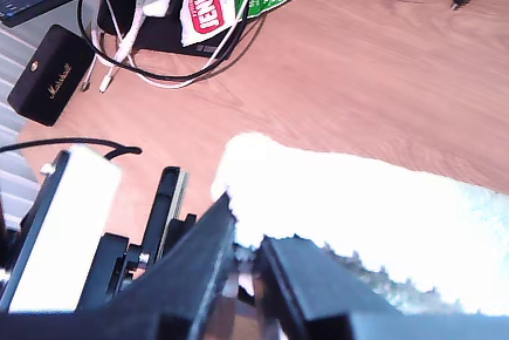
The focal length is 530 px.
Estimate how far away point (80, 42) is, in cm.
88.2
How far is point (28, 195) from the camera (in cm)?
102.2
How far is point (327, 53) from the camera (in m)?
0.55
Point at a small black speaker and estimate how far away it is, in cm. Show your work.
Position in the image: (55, 70)
Edge pixels: (27, 116), (76, 35)
Apparent size = sqrt((76 - 27)^2 + (116 - 35)^2) = 95 px
Actual size ≈ 15.6 cm
Distance from the camera = focal length * actual size / apparent size = 530 * 15.6 / 95 = 87.0 cm
